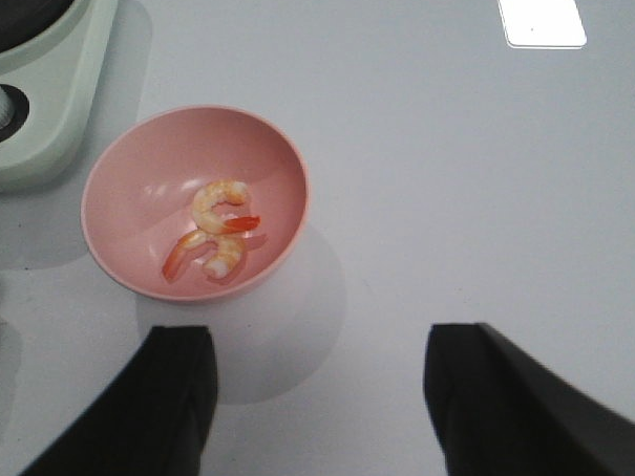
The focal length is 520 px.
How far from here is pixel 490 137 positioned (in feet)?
1.326

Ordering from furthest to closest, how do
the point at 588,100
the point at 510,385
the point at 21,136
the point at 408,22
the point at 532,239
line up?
the point at 408,22 → the point at 588,100 → the point at 532,239 → the point at 21,136 → the point at 510,385

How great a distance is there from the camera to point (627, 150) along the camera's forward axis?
1.316 feet

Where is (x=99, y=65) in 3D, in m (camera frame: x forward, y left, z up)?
(0.377, 0.160, 0.127)

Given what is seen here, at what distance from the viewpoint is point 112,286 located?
345 millimetres

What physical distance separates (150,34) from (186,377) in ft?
1.380

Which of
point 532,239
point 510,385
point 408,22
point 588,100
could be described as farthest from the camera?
point 408,22

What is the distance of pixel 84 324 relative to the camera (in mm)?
333

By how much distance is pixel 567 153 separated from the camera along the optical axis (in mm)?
399

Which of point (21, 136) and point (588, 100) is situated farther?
point (588, 100)

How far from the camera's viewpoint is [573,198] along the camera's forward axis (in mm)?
381

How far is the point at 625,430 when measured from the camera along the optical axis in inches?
2.95

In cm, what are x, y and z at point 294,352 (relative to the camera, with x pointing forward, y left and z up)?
(32.8, 1.5, -7.2)

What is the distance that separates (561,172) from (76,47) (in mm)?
361

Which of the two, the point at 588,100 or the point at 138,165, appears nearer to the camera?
the point at 138,165

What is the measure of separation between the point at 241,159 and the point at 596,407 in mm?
300

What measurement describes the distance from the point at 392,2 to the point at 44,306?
15.04 inches

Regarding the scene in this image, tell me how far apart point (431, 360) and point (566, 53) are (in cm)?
43.0

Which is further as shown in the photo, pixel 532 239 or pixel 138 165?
pixel 532 239

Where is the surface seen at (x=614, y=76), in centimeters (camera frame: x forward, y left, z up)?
(43.5, -24.7, 13.5)

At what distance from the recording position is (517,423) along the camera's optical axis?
84 mm

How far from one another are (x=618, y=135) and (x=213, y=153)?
0.311 m

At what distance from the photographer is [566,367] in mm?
327
